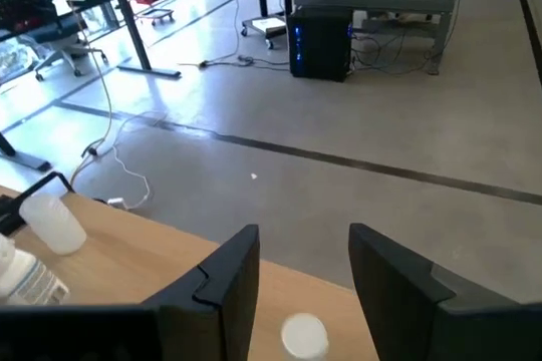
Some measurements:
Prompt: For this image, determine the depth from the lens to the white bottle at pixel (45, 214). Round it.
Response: It's 29 centimeters away.

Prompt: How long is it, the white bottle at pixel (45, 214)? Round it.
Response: Somewhere around 7 centimeters.

